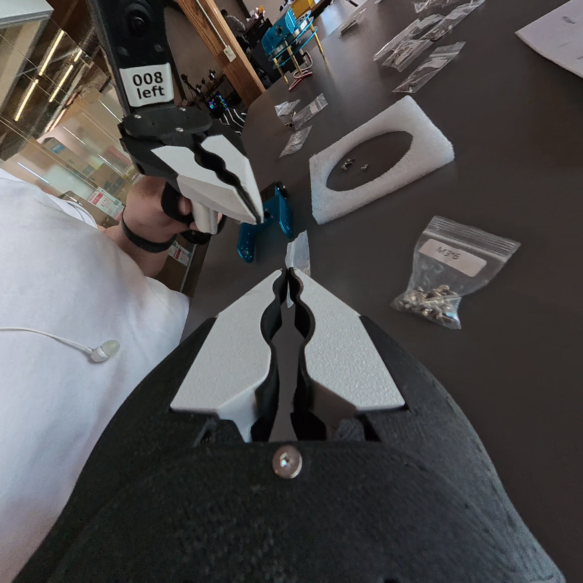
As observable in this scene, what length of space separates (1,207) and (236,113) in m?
5.46

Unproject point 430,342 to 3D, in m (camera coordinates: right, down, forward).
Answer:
(0.074, 0.027, 0.131)

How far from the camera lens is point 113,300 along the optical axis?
234 mm

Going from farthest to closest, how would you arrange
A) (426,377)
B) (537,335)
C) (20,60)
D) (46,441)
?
(20,60), (46,441), (537,335), (426,377)

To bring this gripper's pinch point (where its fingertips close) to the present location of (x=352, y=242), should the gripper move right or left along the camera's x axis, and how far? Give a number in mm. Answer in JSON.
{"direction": "right", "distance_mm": 52}

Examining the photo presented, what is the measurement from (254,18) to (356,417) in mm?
6125

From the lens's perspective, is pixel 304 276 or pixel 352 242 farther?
pixel 352 242

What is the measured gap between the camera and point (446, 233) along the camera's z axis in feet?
0.44

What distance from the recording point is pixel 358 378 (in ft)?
0.24

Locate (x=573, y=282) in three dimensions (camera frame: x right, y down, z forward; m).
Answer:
(0.127, -0.004, 0.111)

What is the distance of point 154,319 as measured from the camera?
25.8 centimetres

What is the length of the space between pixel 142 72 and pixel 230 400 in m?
0.26

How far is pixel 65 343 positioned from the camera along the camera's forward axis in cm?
19.0

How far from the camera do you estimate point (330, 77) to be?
0.45m

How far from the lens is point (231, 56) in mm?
2852

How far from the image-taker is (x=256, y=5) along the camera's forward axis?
4937 millimetres

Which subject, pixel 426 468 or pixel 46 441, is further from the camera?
pixel 46 441

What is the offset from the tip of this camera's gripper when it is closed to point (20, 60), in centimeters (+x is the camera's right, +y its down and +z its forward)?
(-321.2, -272.5, 274.4)

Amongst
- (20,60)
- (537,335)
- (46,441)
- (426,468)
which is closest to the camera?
(426,468)

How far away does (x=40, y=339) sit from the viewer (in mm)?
181

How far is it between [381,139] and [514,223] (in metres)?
0.17

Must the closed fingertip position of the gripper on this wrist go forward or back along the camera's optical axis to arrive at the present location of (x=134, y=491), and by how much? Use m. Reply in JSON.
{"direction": "back", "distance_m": 0.107}

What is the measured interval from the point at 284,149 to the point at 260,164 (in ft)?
0.18

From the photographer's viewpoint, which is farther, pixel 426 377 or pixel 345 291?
pixel 345 291

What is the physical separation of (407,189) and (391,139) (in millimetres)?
87

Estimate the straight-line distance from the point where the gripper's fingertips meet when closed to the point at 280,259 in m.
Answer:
0.10

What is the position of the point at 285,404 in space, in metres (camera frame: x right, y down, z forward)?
(-0.004, 0.074, 0.161)
